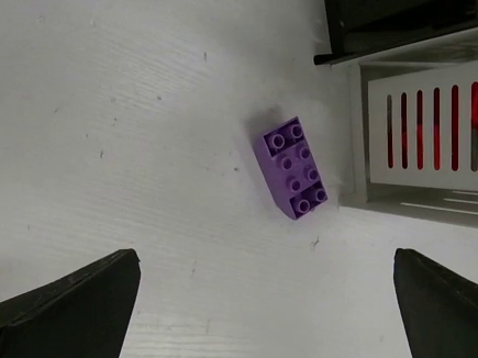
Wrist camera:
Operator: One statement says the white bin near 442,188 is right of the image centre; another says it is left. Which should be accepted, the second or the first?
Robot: the first
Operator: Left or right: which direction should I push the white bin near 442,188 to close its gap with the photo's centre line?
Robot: left
